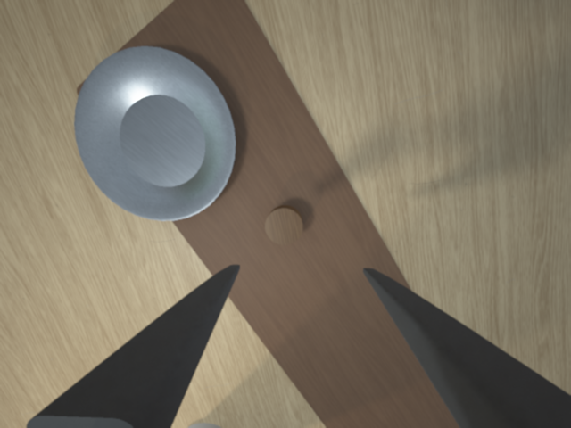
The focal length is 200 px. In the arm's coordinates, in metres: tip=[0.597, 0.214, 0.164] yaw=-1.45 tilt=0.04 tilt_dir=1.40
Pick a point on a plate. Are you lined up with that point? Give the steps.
Plate: at (154, 133)
Where the gripper would land: (299, 233)
Error right in the picture ≈ -0.164 m
Error up in the picture ≈ 0.104 m
Picture right, in the arm's axes = (cos(yaw), sin(yaw)) = (cos(-1.45), sin(-1.45)) = (0.121, -0.993)
Picture up, in the arm's axes = (-sin(yaw), cos(yaw)) = (0.993, 0.121)
Move = error right × picture right + error up × picture up = -0.164 × (0.121, -0.993) + 0.104 × (0.993, 0.121) = (0.083, 0.175) m
Goal = tip + move = (0.597, 0.214) + (0.083, 0.175) = (0.680, 0.389) m
Length of the move = √(0.083² + 0.175²) = 0.194 m
Lined up (within 0.02 m)? 0.194 ≥ 0.02, so no
